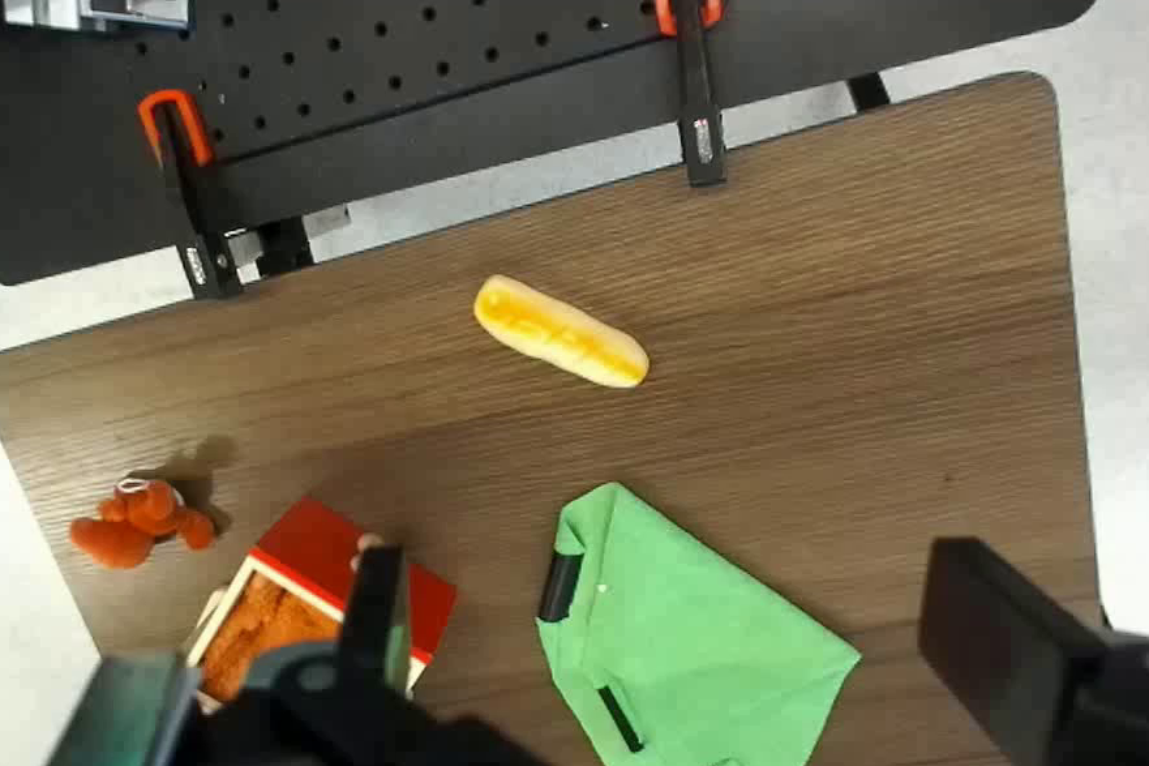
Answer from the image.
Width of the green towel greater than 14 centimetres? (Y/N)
Y
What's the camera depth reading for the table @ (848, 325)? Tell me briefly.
50.3 centimetres, roughly.
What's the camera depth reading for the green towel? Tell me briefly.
It's about 56.8 centimetres away.
